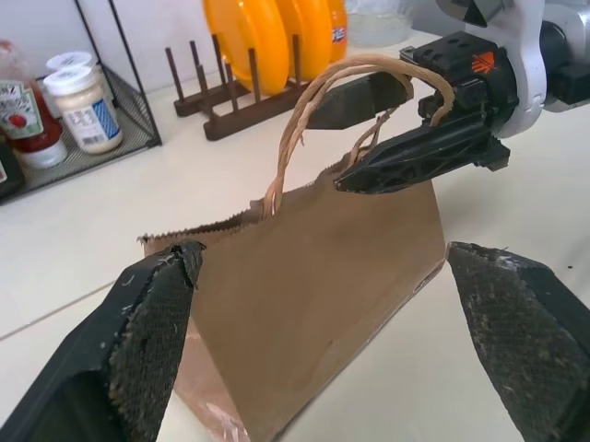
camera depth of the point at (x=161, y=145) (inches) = 19.2
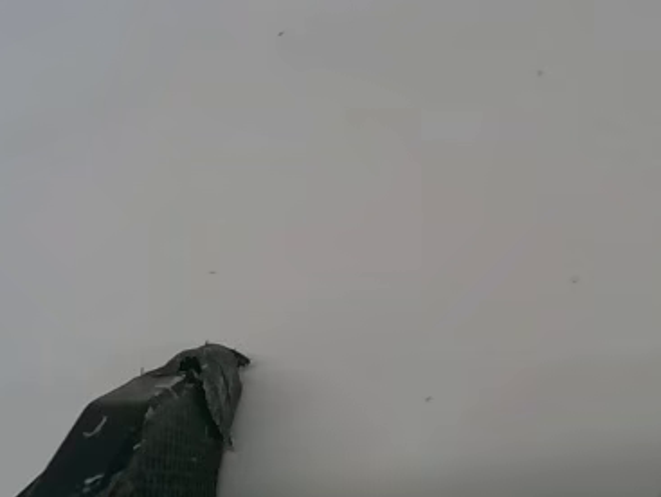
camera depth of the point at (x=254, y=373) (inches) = 4.2
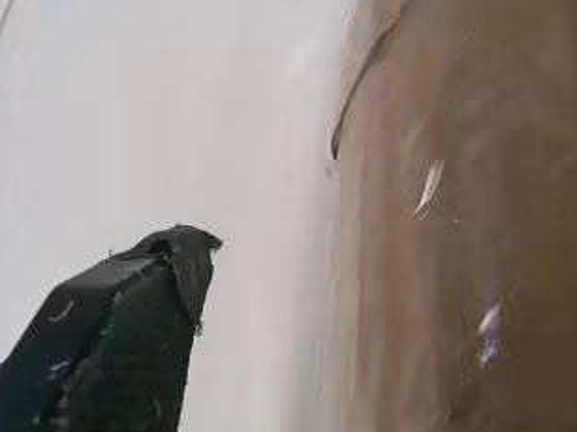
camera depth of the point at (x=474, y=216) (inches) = 4.3
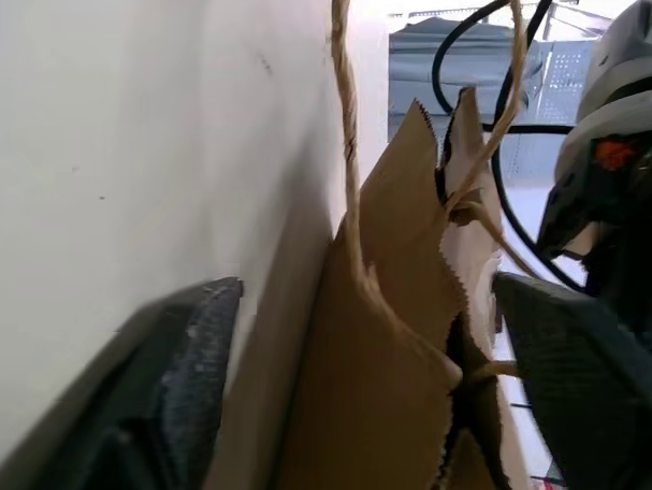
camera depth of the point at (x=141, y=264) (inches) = 3.0
